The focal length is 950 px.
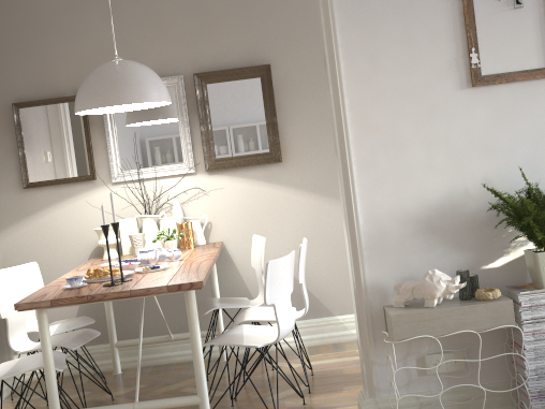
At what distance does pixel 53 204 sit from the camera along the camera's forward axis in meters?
6.20

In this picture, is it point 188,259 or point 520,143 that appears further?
point 188,259

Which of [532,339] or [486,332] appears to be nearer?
[532,339]

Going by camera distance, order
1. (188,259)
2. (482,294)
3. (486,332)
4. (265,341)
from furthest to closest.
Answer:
(188,259), (265,341), (486,332), (482,294)

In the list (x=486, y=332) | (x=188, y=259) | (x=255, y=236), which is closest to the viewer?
(x=486, y=332)

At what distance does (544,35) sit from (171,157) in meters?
2.83

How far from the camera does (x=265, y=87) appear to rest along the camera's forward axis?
6149mm

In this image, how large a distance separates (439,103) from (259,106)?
2.26 meters

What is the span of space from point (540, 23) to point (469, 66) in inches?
13.7

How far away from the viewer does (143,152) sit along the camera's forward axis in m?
6.18

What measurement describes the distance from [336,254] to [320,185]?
1.54ft

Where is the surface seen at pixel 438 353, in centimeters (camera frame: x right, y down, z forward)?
(71, 64, 409)

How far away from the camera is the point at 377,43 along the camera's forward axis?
404 cm

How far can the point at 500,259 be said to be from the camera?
4094 millimetres

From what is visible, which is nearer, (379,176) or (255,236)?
(379,176)

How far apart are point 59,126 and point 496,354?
10.9 feet

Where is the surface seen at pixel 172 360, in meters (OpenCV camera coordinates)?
(-0.66, 1.02, 6.21)

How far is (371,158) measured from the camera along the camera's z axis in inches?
160

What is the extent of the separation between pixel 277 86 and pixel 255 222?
2.94 ft

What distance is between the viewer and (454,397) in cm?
409

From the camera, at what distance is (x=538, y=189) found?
395 cm

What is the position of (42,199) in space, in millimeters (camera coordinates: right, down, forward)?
(-1504, -35, 6191)

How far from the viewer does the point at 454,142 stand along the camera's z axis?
160 inches
